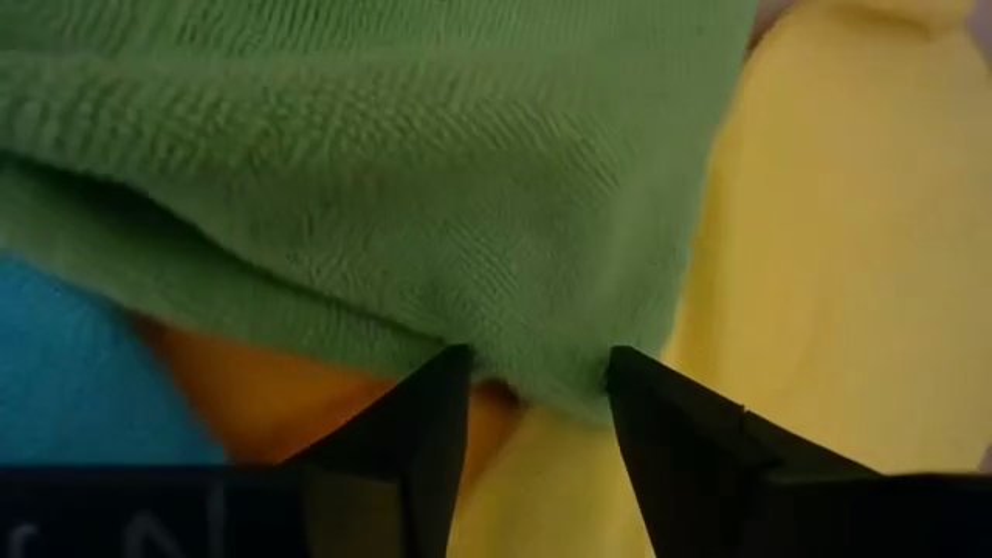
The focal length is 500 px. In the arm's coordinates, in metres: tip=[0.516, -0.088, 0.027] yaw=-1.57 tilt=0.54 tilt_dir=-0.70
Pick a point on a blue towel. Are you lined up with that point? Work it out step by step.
Blue towel: pixel (95, 409)
Where the gripper would land: (542, 370)
Gap right in the picture ≈ -0.085 m
Gap up in the picture ≈ -0.005 m
Picture right, in the arm's axes = (cos(yaw), sin(yaw)) = (cos(-1.57), sin(-1.57)) = (0.001, -1.000)
Picture up, in the arm's axes = (-sin(yaw), cos(yaw)) = (1.000, 0.001)
Move = gap right × picture right + gap up × picture up = -0.085 × (0.001, -1.000) + (-0.005) × (1.000, 0.001) = (-0.005, 0.085) m
Target = tip + move = (0.516, -0.088) + (-0.005, 0.085) = (0.511, -0.003) m
Length of the move = √((-0.005)² + 0.085²) = 0.085 m
Lined up (within 0.02 m)? 0.085 ≥ 0.02, so no
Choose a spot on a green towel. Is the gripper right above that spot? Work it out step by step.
Green towel: pixel (360, 183)
Where the gripper would land: (542, 370)
Gap right in the picture ≈ -0.041 m
Gap up in the picture ≈ 0.035 m
Picture right, in the arm's axes = (cos(yaw), sin(yaw)) = (cos(-1.57), sin(-1.57)) = (0.001, -1.000)
Picture up, in the arm's axes = (-sin(yaw), cos(yaw)) = (1.000, 0.001)
Move = gap right × picture right + gap up × picture up = -0.041 × (0.001, -1.000) + 0.035 × (1.000, 0.001) = (0.035, 0.041) m
Target = tip + move = (0.516, -0.088) + (0.035, 0.041) = (0.551, -0.047) m
Length of the move = √(0.035² + 0.041²) = 0.054 m
Lined up (within 0.02 m)? 0.054 ≥ 0.02, so no
